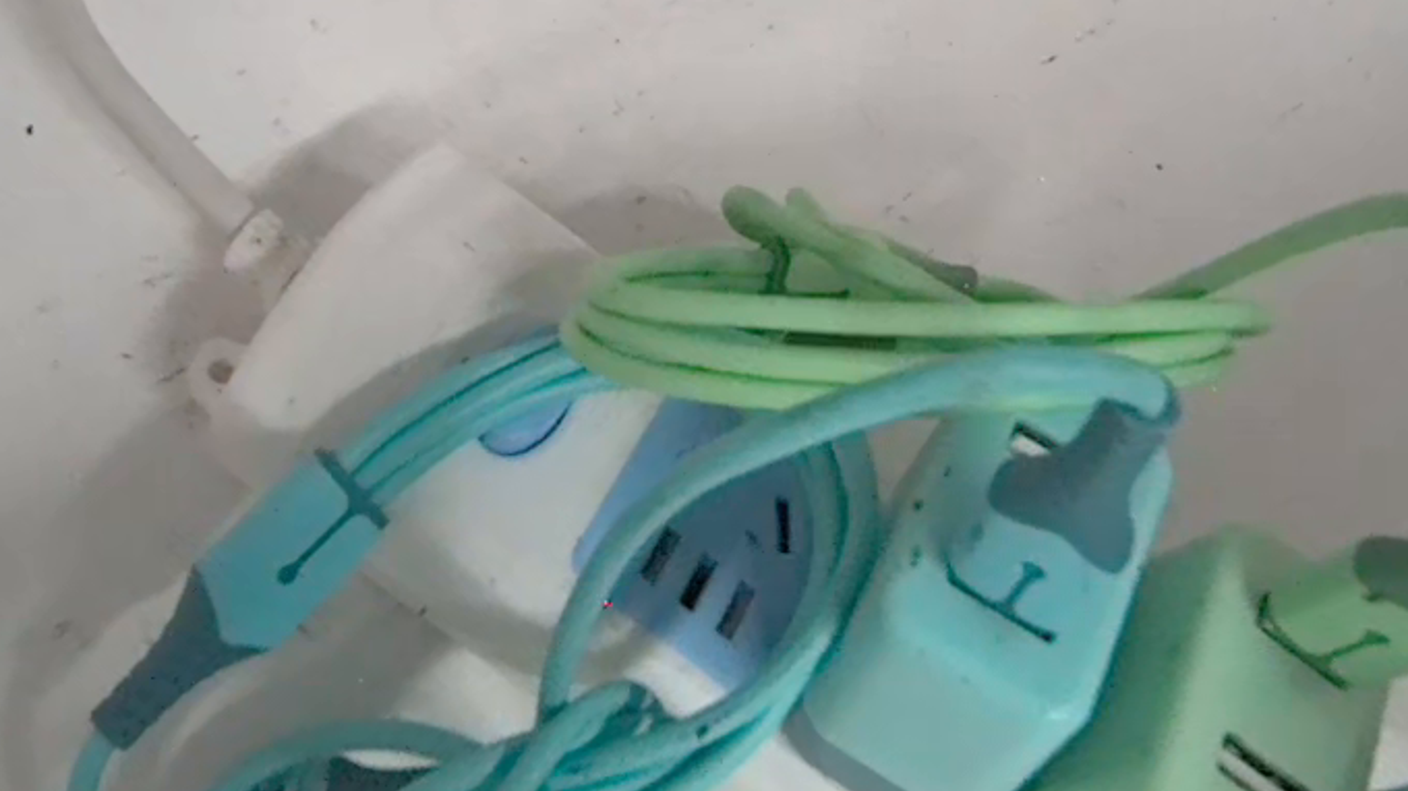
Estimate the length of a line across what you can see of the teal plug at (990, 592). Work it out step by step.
Actual size ≈ 2.7 cm
Endpoints: (887, 545), (1112, 649)
Size in pixels = √((1112 − 887)² + (649 − 545)²) = 248 px
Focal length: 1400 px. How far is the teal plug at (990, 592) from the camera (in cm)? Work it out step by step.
Depth = focal length × actual size ÷ size in pixels = 1400 × 2.7 ÷ 248 = 15.2 cm
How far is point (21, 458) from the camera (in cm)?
20.4
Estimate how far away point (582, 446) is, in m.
0.194
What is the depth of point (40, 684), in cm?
19.2
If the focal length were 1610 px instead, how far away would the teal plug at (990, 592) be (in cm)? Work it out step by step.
Depth = focal length × actual size ÷ size in pixels = 1610 × 2.7 ÷ 248 = 17.5 cm
